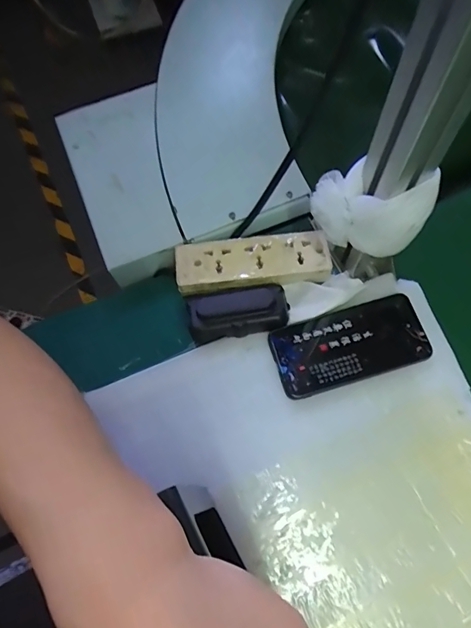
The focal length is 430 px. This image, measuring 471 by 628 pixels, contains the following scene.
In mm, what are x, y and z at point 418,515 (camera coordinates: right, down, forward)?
(167, 184, 396)

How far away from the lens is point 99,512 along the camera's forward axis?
0.195 m

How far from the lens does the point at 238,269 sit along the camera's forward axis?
0.470 meters

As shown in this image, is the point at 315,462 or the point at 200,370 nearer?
the point at 315,462

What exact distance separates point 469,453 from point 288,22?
0.606 meters

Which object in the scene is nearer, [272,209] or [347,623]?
[347,623]

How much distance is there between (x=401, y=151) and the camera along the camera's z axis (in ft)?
1.023

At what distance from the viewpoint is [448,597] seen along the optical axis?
1.218 feet

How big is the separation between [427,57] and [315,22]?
485 mm

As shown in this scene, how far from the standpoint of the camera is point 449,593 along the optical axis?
1.222 ft

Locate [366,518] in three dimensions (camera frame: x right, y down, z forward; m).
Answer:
(0.120, 0.186, 0.395)

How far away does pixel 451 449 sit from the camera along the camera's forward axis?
16.28 inches

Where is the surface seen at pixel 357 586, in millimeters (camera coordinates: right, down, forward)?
(106, 237, 377)

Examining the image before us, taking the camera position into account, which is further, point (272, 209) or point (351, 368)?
point (272, 209)

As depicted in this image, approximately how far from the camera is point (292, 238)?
47.9 centimetres

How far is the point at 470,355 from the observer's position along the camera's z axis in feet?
2.255

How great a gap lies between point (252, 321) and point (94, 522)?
287 mm

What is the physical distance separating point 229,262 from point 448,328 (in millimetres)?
409

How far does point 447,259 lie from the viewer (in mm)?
645

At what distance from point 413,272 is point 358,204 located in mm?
321
